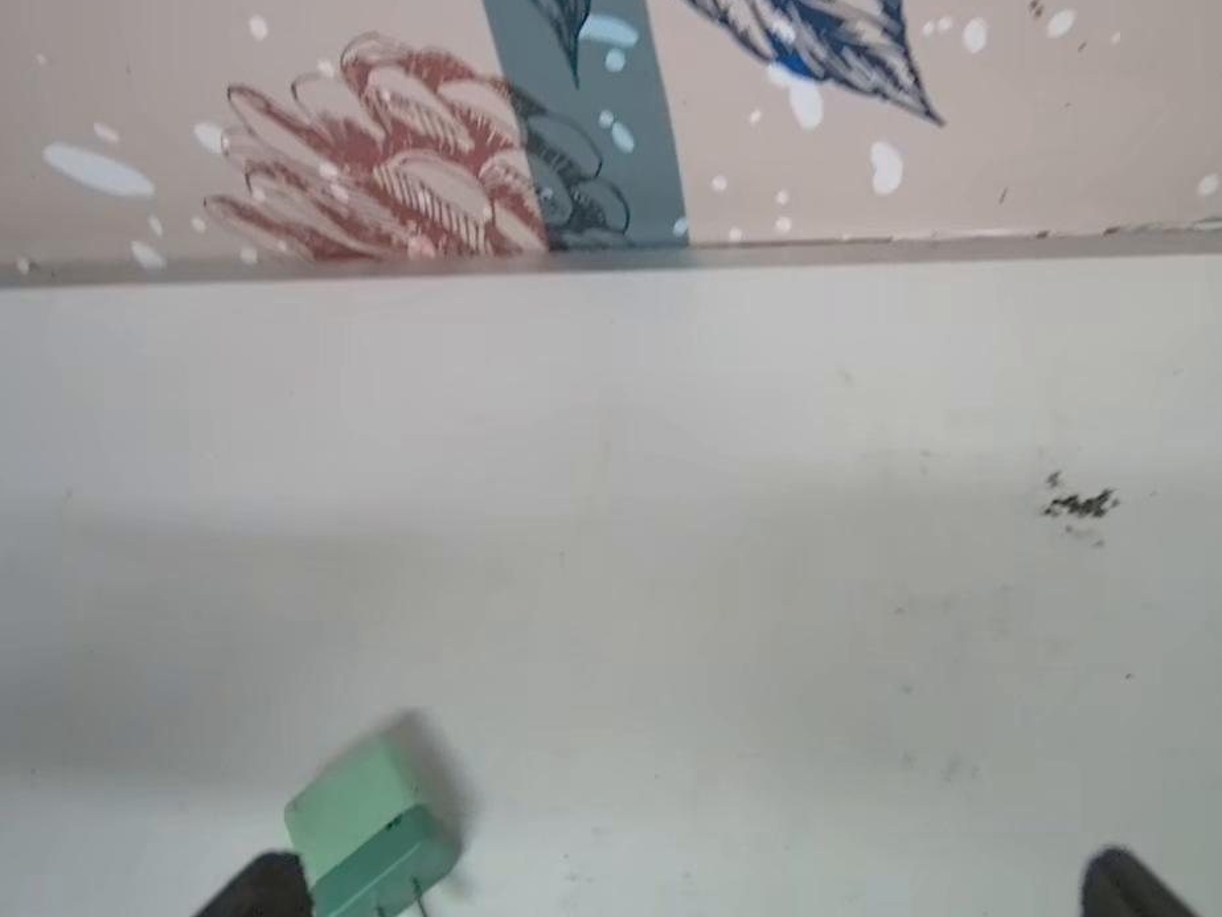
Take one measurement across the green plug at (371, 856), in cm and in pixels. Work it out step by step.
Actual size ~ 5.0 cm
Edges: (320, 777), (405, 909)
Size in the image = sqrt((405 - 320)**2 + (909 - 777)**2) = 157 px
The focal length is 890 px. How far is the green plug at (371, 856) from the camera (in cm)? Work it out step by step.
Distance from the camera = focal length * actual size / size in the image = 890 * 5.0 / 157 = 28.3 cm
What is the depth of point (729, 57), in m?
0.452
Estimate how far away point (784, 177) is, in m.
0.493
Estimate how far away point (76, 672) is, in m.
0.378
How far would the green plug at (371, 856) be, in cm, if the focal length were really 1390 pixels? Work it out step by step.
Distance from the camera = focal length * actual size / size in the image = 1390 * 5.0 / 157 = 44.3 cm
